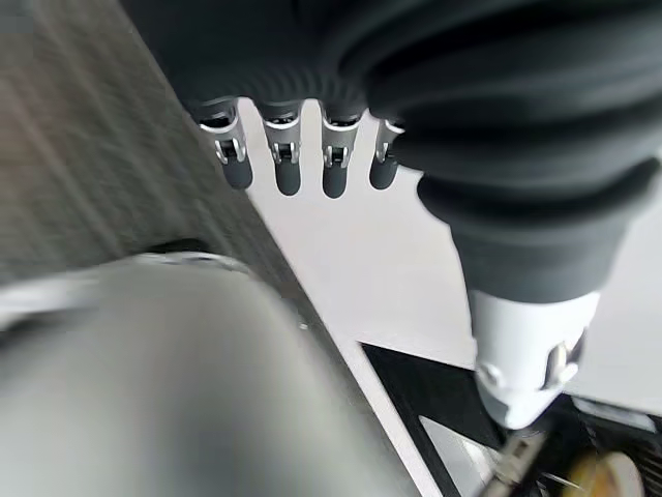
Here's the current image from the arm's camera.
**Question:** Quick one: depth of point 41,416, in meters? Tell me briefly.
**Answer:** The distance from the camera to point 41,416 is 0.137 meters.

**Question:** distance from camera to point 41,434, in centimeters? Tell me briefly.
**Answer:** The camera is separated from point 41,434 by 13.2 centimeters.

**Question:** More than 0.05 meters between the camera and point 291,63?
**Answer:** yes

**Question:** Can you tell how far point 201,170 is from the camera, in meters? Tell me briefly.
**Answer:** The camera is separated from point 201,170 by 0.623 meters.

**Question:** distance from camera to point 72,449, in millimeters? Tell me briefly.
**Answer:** The distance from the camera to point 72,449 is 132 millimeters.

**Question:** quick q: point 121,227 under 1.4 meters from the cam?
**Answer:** yes

